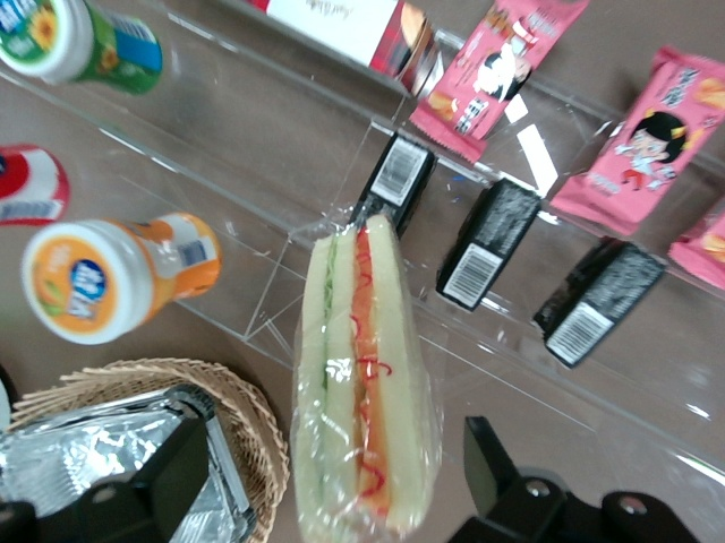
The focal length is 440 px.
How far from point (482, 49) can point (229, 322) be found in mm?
331

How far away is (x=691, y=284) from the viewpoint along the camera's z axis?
1.154 feet

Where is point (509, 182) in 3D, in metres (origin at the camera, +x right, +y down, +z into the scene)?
(0.076, -0.048, 0.234)

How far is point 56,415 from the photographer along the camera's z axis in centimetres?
41.9

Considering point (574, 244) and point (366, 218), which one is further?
point (574, 244)

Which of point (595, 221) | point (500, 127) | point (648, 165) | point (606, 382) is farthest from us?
point (606, 382)

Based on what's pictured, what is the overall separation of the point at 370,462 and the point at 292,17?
253 mm

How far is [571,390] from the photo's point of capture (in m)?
0.39

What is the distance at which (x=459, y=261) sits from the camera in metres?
0.25

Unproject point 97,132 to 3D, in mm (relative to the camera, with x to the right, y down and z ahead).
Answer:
(-265, -137, 426)

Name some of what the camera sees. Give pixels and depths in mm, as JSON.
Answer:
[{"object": "orange-labelled cup", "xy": [119, 277], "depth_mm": 185}, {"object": "green-labelled cup", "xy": [85, 46], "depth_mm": 243}, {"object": "red-labelled cup", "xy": [28, 187], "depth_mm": 248}, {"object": "flat wicker basket", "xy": [244, 430], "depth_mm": 407}, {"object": "sandwich", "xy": [360, 379], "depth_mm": 183}, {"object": "crinkled foil container", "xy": [70, 455], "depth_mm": 440}]

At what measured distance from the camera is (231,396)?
396 mm

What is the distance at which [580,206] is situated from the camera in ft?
1.01

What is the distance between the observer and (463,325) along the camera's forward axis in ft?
1.29

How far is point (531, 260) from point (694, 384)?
173mm

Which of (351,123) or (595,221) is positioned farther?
(351,123)

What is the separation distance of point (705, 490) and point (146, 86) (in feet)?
1.85

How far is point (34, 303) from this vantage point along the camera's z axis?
195 millimetres
